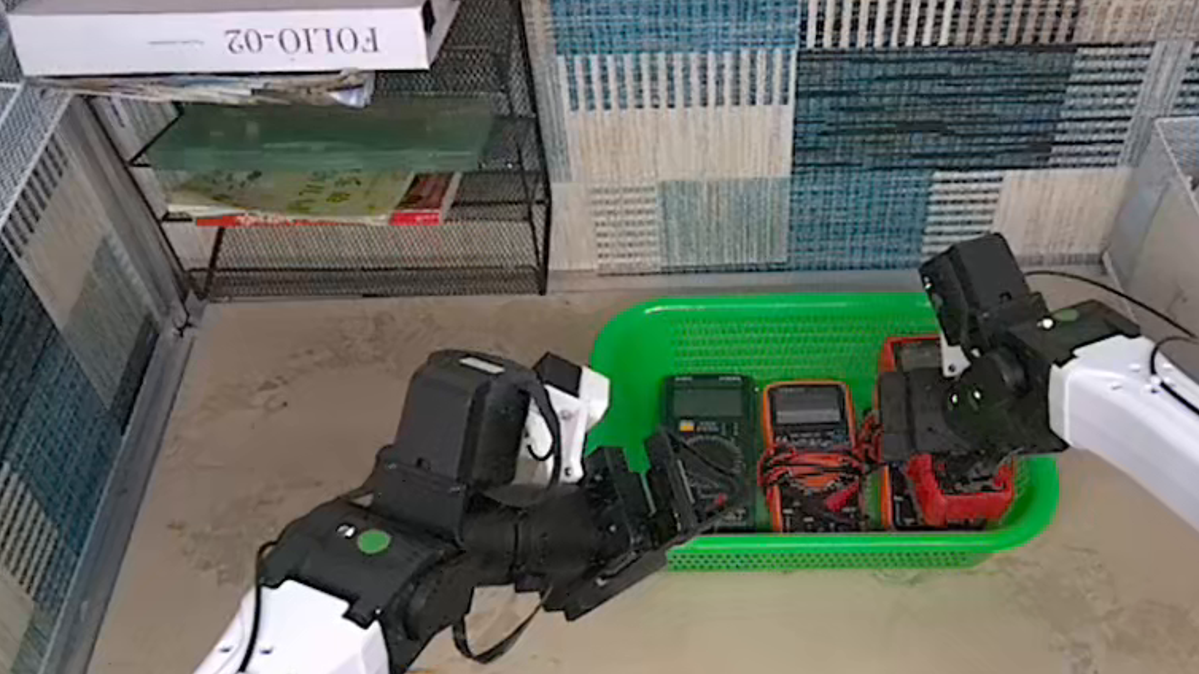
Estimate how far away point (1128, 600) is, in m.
0.996
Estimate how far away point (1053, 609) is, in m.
0.998
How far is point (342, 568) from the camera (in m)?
0.554
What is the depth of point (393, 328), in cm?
120.0
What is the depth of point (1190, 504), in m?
0.622
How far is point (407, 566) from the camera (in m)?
0.558
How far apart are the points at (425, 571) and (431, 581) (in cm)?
0.6
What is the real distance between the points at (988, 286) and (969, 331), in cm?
3.4
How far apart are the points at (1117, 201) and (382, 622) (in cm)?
92.0
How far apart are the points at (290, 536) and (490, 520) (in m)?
0.113
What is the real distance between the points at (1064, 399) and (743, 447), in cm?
41.0
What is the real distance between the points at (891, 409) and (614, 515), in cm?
31.7
